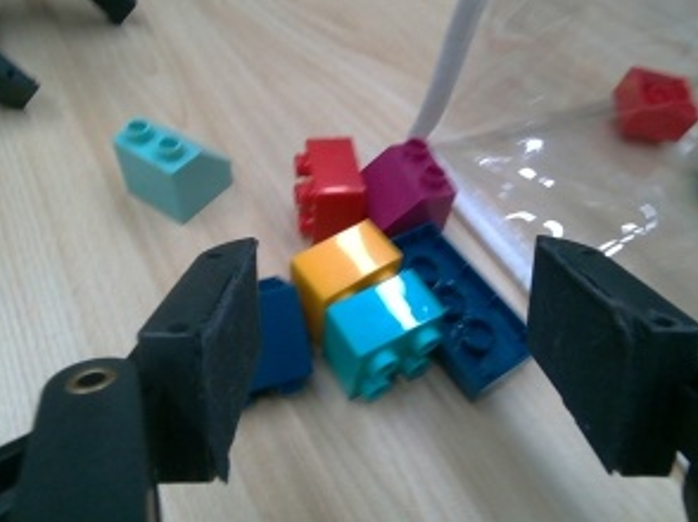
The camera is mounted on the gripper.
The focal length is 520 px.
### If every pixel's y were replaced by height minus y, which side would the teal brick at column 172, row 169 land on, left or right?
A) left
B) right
A

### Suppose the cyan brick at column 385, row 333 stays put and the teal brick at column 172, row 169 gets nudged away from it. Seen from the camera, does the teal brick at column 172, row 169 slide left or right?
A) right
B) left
B

